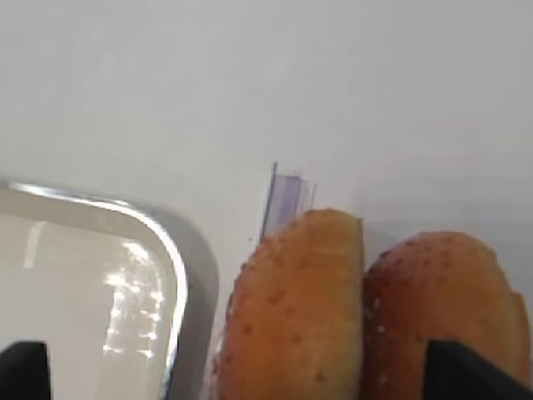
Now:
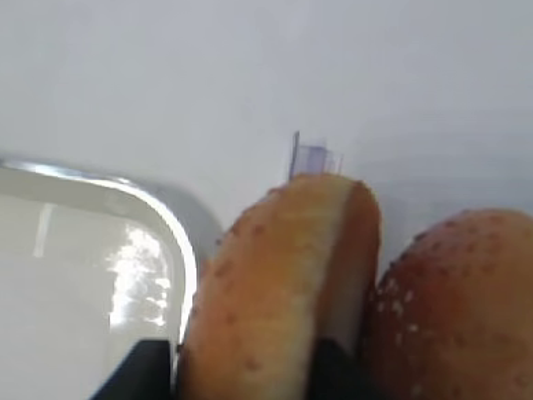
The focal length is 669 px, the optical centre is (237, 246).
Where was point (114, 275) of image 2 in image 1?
[111, 288]
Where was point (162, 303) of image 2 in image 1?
[155, 316]
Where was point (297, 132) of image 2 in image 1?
[275, 163]
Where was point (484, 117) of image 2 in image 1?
[441, 152]
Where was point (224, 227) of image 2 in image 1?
[210, 246]
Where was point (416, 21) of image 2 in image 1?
[383, 66]
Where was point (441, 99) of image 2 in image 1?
[404, 136]
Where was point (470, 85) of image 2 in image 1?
[430, 124]
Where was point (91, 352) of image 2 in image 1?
[84, 360]
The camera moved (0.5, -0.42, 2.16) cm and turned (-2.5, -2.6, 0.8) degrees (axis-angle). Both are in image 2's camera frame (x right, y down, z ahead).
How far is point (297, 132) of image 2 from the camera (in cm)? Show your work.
Match in image 1: (275, 163)
Lens distortion: small
Without the rotation = (275, 163) rotated by (2.5, 2.6, -0.8) degrees = (305, 132)
Disparity in x = 305 - 297 = 8 px, too small to triangulate
Depth by eye: about 21.7 cm
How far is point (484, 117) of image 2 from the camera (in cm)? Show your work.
Match in image 1: (441, 152)
Lens distortion: small
Without the rotation = (441, 152) rotated by (2.5, 2.6, -0.8) degrees = (475, 117)
Disparity in x = 475 - 484 = -9 px, too small to triangulate
Depth by eye: about 20.9 cm
